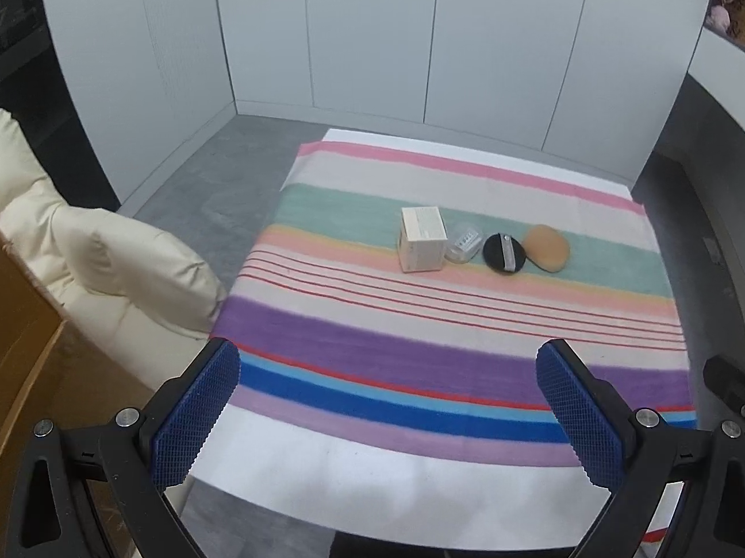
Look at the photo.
Give the depth of the box @ [422, 237] relative to the camera.
A. 75.2 cm
B. 35.7 cm
Answer: B
How far is the striped cloth from me, looking through this camera?
A. 3.9 cm
B. 16.2 cm
C. 8.0 cm
D. 33.0 cm
Answer: D
For my lab report, what is the width of the box @ [422, 237]?
A. 4.8 cm
B. 2.4 cm
Answer: A
The box @ [422, 237]: how long?
A. 6.9 cm
B. 44.3 cm
C. 12.9 cm
D. 23.9 cm
Answer: A
How far from the camera would you say the cream armchair is?
A. 35.2 cm
B. 19.0 cm
Answer: A
